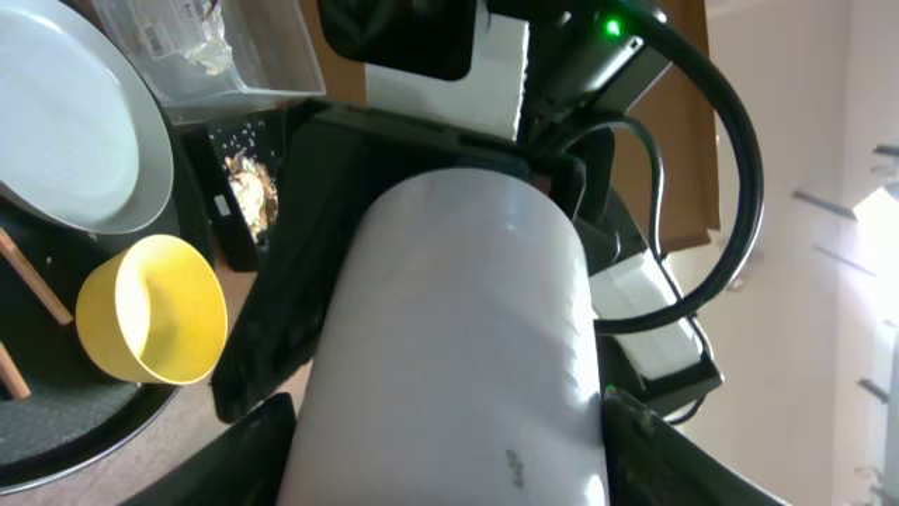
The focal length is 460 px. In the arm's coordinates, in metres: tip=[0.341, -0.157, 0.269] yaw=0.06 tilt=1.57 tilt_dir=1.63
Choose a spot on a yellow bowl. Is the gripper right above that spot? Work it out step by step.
Yellow bowl: pixel (151, 311)
Spot straight below the gripper: (445, 415)
Offset right in the picture: about 0.064 m, after correcting for the viewing angle (in raw pixels, the point is left of the landing spot)
Offset up in the picture: about 0.255 m
Picture right, in the arm's axes = (cos(yaw), sin(yaw)) = (cos(0.06), sin(0.06)) = (0.998, 0.060)
Picture up, in the arm's axes = (-sin(yaw), cos(yaw)) = (-0.060, 0.998)
Move = offset right * picture right + offset up * picture up = 0.064 * (0.998, 0.060) + 0.255 * (-0.060, 0.998) = (0.049, 0.258) m
Target = tip + move = (0.341, -0.157) + (0.049, 0.258) = (0.390, 0.101) m
Length of the move = sqrt(0.049^2 + 0.258^2) = 0.263 m
Lined up (within 0.02 m)? 0.263 >= 0.02, so no
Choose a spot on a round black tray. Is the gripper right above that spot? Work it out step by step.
Round black tray: pixel (86, 412)
Spot straight below the gripper: (445, 415)
Offset right in the picture: about 0.086 m, after correcting for the viewing angle (in raw pixels, the point is left of the landing spot)
Offset up in the picture: about 0.160 m
Picture right, in the arm's axes = (cos(yaw), sin(yaw)) = (cos(0.06), sin(0.06)) = (0.998, 0.060)
Picture up, in the arm's axes = (-sin(yaw), cos(yaw)) = (-0.060, 0.998)
Move = offset right * picture right + offset up * picture up = 0.086 * (0.998, 0.060) + 0.160 * (-0.060, 0.998) = (0.076, 0.165) m
Target = tip + move = (0.341, -0.157) + (0.076, 0.165) = (0.417, 0.008) m
Length of the move = sqrt(0.076^2 + 0.165^2) = 0.182 m
Lined up (within 0.02 m)? 0.182 >= 0.02, so no
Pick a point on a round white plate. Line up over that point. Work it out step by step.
Round white plate: pixel (86, 148)
Spot straight below the gripper: (445, 415)
Offset right in the picture: about -0.072 m
Offset up in the picture: about 0.294 m
Picture right, in the arm's axes = (cos(yaw), sin(yaw)) = (cos(0.06), sin(0.06)) = (0.998, 0.060)
Picture up, in the arm's axes = (-sin(yaw), cos(yaw)) = (-0.060, 0.998)
Move = offset right * picture right + offset up * picture up = -0.072 * (0.998, 0.060) + 0.294 * (-0.060, 0.998) = (-0.089, 0.289) m
Target = tip + move = (0.341, -0.157) + (-0.089, 0.289) = (0.252, 0.132) m
Length of the move = sqrt((-0.089)^2 + 0.289^2) = 0.302 m
Lined up before the move (within 0.02 m)? 0.302 >= 0.02, so no
